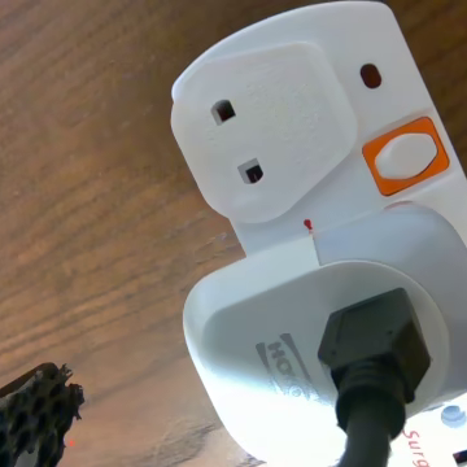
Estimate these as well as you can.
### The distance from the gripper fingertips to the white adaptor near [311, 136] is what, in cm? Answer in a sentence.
The gap from the gripper tips to the white adaptor near [311, 136] is around 6.4 centimeters.

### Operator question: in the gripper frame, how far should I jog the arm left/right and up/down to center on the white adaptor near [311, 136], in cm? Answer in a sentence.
In gripper coordinates, pointing the fingers straight at the white adaptor near [311, 136] calls for a shift of 1.3 centimeters to the right and 4.7 centimeters up.

